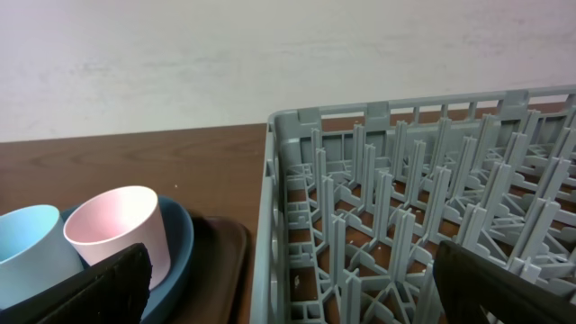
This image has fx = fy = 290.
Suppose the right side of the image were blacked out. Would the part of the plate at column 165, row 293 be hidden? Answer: No.
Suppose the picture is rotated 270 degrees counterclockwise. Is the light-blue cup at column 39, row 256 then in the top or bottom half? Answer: Top.
